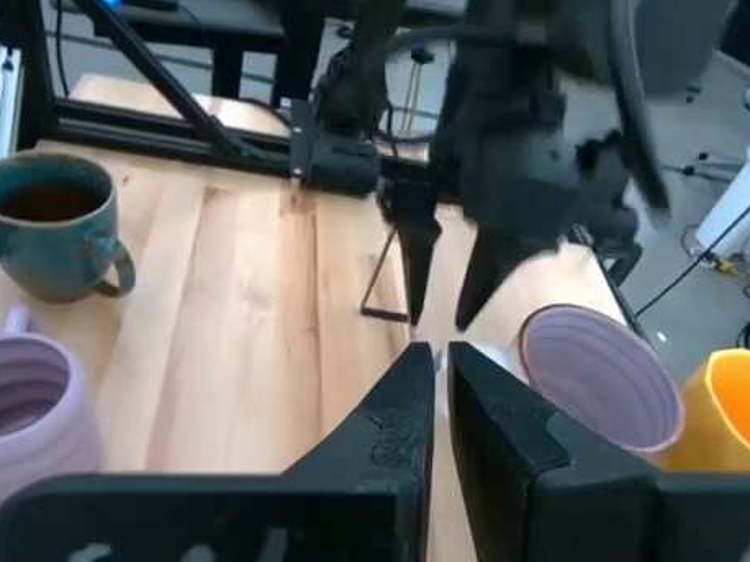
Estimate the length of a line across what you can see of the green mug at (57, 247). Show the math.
Actual size ≈ 13.2 cm
Endpoints: (34, 151), (70, 301)
Apparent size = √((70 - 34)² + (301 - 151)²) = 154 px
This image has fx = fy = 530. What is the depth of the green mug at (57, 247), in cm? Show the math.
Depth = focal length × actual size / apparent size = 530 × 13.2 / 154 = 45.4 cm
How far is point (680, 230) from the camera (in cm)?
274.2
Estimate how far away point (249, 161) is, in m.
0.70
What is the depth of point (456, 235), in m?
0.71
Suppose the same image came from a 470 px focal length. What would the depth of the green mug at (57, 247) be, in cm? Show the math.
Depth = focal length × actual size / apparent size = 470 × 13.2 / 154 = 40.3 cm
